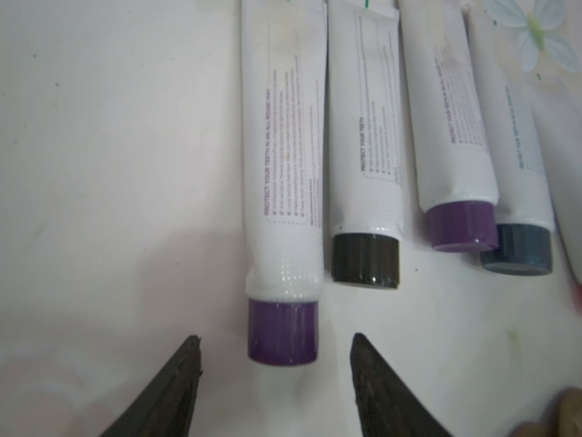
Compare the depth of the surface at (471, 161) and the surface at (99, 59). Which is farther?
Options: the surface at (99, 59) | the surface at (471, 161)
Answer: the surface at (471, 161)
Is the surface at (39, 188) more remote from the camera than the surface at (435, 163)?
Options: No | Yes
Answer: No
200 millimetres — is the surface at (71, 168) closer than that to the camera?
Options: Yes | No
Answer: Yes
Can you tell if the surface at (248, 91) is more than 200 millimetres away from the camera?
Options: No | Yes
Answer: No
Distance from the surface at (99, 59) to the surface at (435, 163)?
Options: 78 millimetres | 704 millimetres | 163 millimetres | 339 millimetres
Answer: 163 millimetres
